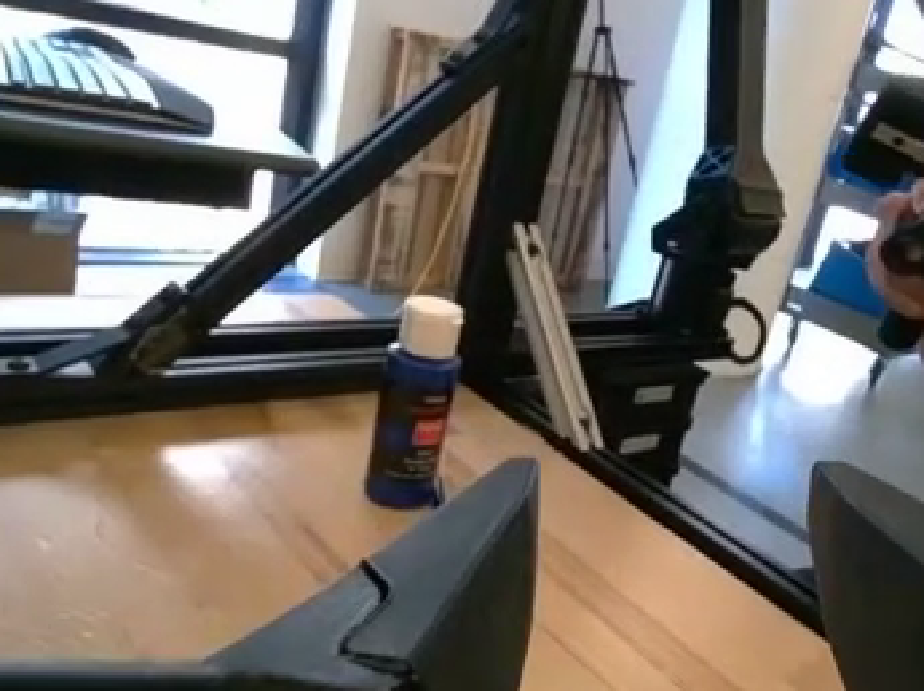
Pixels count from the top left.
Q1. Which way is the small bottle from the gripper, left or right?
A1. Left

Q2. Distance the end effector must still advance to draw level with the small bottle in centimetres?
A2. 26.8 centimeters

